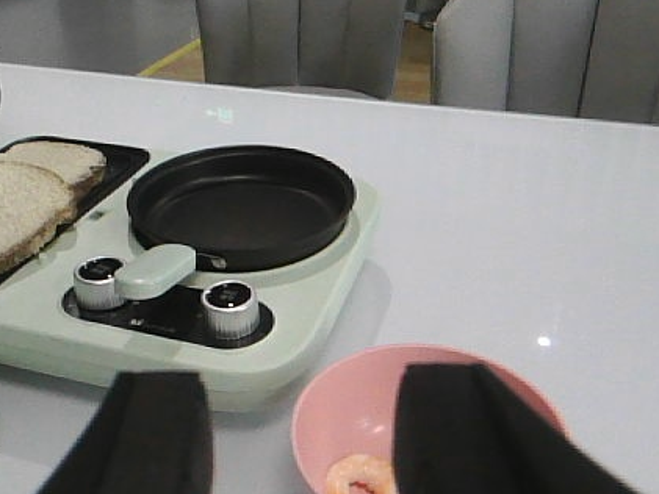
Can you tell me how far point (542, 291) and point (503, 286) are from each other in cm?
2.8

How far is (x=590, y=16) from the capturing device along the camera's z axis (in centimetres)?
127.3

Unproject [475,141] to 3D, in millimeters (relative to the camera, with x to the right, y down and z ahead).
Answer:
(155, -113, 831)

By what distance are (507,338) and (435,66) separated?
814 mm

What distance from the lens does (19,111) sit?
2.945ft

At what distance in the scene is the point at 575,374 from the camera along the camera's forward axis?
509 millimetres

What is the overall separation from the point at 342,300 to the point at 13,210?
23.2 cm

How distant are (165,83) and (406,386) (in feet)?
3.06

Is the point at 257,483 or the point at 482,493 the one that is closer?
the point at 482,493

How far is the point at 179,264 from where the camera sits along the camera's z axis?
1.425 ft

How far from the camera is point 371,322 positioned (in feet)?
1.80

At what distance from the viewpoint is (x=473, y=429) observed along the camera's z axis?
9.8cm

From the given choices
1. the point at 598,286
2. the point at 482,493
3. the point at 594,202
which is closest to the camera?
the point at 482,493

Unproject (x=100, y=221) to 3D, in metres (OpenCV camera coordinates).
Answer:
(-0.166, -0.019, 0.551)

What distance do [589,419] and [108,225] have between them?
0.34 metres

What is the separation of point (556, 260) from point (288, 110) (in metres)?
0.40

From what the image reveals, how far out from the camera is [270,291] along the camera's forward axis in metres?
0.48

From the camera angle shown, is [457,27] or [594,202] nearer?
[594,202]

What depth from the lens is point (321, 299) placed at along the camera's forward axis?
468 mm

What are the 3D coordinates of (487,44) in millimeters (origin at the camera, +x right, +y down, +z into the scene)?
(259, -333, 1271)

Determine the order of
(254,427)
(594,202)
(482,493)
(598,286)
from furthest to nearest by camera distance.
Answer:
(594,202) → (598,286) → (254,427) → (482,493)

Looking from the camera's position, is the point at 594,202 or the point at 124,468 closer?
the point at 124,468

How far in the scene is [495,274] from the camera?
0.61 meters
